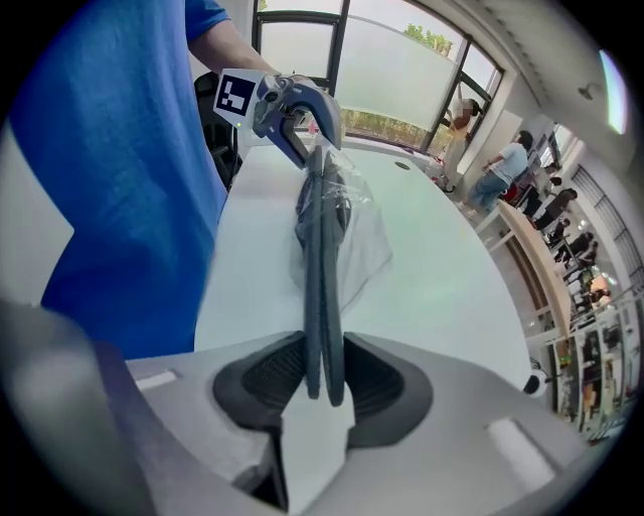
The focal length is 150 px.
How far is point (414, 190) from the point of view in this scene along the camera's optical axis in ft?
1.227

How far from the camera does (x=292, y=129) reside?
0.653ft

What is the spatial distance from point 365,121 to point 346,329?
8.689 ft

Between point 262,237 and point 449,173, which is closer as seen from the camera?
point 262,237

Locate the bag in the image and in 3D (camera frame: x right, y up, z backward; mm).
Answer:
(367, 242), at (74, 23, -247)

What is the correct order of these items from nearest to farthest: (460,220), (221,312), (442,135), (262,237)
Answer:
(221,312) → (262,237) → (460,220) → (442,135)

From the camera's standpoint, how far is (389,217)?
0.955ft

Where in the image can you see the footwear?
(325,263)

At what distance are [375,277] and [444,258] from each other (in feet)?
0.558

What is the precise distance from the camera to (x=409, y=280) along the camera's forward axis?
0.219m

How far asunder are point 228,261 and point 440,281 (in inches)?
13.53

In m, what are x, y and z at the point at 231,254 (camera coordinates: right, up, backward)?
(-0.135, 0.002, -0.204)

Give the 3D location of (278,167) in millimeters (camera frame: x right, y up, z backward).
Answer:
(-117, 229, -353)

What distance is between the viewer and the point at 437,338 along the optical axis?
17.3 centimetres

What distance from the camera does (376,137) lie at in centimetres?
194.5

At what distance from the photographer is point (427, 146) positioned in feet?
6.374

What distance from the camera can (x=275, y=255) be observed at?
0.212 m

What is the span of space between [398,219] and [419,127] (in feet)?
9.191

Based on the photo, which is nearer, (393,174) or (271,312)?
(271,312)
